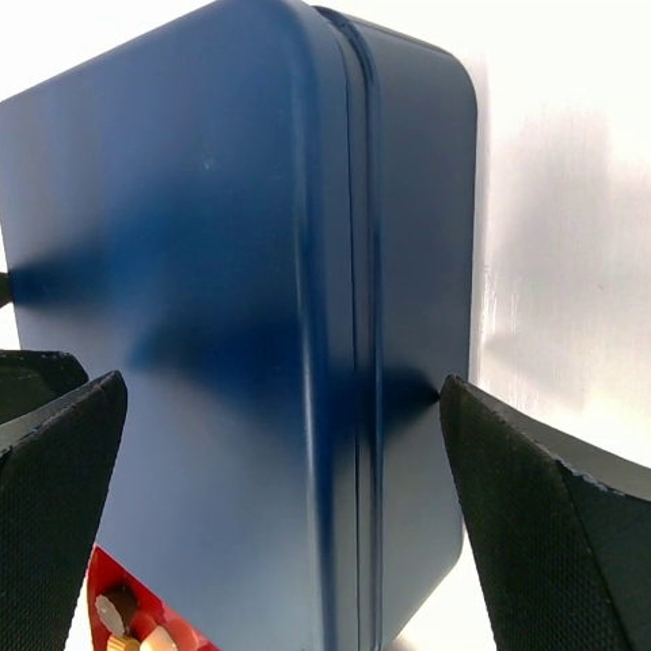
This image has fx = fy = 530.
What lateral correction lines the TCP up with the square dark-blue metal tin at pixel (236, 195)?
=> 1 centimeter left
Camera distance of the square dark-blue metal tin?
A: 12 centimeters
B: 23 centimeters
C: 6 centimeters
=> A
